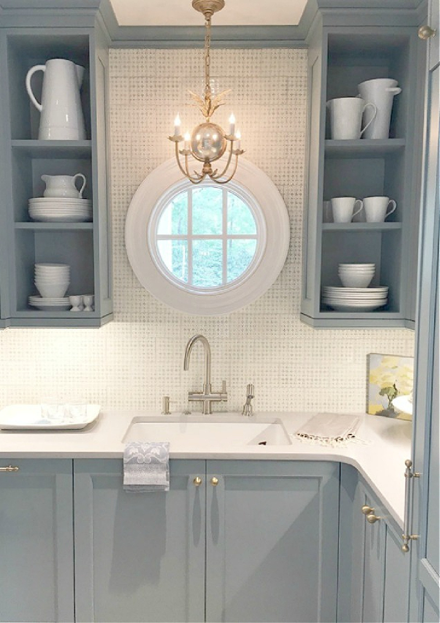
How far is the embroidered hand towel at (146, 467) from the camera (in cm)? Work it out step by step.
Edges: (146, 442), (146, 491)
True size ≈ 18.3 cm
Size in the image = 491 - 442 = 49 px
Focal length ≈ 530 px
Depth = focal length · true size / size in the image = 530 · 18.3 / 49 = 197.9 cm
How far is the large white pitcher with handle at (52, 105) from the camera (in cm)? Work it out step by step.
Edges: (55, 58), (55, 140)
True size ≈ 34.0 cm
Size in the image = 140 - 58 = 82 px
Depth = focal length · true size / size in the image = 530 · 34.0 / 82 = 219.8 cm
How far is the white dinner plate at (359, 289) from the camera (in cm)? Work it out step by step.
Edges: (322, 289), (388, 289)
True size ≈ 28.1 cm
Size in the image = 388 - 322 = 66 px
Depth = focal length · true size / size in the image = 530 · 28.1 / 66 = 225.7 cm
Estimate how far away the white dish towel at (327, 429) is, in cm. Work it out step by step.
Edges: (295, 433), (355, 437)
True size ≈ 25.5 cm
Size in the image = √((355 - 295)² + (437 - 433)²) = 60 px
Depth = focal length · true size / size in the image = 530 · 25.5 / 60 = 225.2 cm
